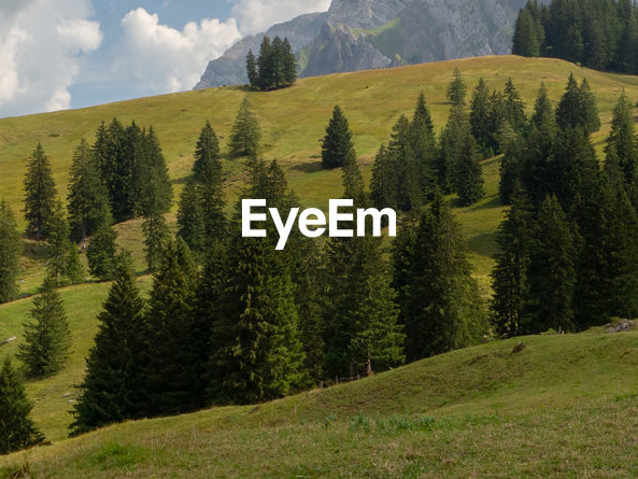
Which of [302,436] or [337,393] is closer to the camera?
[302,436]

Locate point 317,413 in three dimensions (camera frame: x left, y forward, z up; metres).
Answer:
(-0.08, 42.74, -9.54)

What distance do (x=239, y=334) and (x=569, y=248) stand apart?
31995 millimetres

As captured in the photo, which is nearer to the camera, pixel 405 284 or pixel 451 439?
pixel 451 439

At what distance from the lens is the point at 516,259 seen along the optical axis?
75.8 metres

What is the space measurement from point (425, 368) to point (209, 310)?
2422 centimetres

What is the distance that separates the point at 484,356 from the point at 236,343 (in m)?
21.0

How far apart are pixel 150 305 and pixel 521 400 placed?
42.0 meters

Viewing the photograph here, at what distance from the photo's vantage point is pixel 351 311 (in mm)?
65009

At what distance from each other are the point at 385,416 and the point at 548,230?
127 feet

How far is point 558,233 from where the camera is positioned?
69.4 meters

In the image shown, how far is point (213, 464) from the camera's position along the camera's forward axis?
2449cm

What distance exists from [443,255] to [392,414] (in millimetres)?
29523

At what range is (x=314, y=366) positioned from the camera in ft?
219

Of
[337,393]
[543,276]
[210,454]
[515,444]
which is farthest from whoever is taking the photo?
[543,276]

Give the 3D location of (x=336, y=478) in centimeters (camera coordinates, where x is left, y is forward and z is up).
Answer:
(-53, 2091, -640)

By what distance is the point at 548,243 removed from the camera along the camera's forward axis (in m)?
69.9

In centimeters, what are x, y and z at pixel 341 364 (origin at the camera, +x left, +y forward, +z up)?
(-214, 6680, -1076)

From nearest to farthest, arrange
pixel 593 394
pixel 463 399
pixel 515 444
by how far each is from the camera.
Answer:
pixel 515 444, pixel 593 394, pixel 463 399

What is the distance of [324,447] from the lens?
25.2m

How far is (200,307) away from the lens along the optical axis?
215 ft

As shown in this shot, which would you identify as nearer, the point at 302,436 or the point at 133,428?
the point at 302,436

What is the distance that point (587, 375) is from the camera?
36774mm
